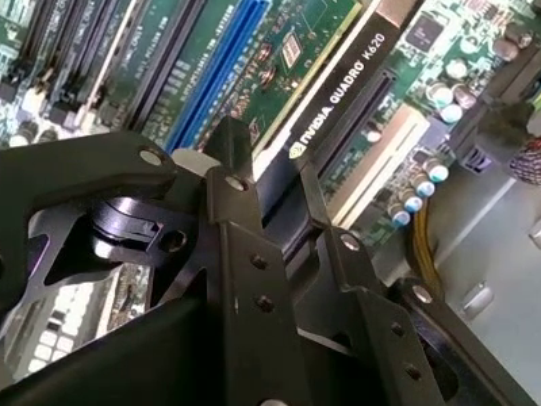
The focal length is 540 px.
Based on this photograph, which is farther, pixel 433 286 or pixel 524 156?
pixel 433 286

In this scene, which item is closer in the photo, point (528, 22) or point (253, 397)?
point (253, 397)

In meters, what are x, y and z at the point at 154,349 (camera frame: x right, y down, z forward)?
(-0.016, 0.020, 0.074)

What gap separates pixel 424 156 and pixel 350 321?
160 mm

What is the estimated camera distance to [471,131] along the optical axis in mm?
224

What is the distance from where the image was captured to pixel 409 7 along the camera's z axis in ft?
0.418

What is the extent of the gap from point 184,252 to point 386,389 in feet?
0.168

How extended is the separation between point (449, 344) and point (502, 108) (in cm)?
10.8

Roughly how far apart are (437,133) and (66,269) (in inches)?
7.02

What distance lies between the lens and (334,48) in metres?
0.129

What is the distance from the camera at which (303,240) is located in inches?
5.18

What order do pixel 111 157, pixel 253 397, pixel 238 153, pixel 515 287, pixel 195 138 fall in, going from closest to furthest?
pixel 253 397 < pixel 111 157 < pixel 238 153 < pixel 515 287 < pixel 195 138

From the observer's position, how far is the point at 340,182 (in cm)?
24.6

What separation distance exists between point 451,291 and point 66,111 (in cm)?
17.1

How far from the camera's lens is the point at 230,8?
20.3 centimetres

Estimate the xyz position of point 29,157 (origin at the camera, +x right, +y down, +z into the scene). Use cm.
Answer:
(-4.1, -0.8, 8.7)

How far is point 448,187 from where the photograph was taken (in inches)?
9.85

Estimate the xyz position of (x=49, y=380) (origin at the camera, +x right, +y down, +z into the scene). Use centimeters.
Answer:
(-2.6, 2.1, 6.2)

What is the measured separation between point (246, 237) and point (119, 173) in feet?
0.086

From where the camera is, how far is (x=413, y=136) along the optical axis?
22.2 centimetres

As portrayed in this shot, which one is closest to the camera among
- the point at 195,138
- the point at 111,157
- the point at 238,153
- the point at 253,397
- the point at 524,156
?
the point at 253,397

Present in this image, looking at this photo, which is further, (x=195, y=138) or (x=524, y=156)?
(x=195, y=138)

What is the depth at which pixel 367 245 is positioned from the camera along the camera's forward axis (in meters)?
0.266
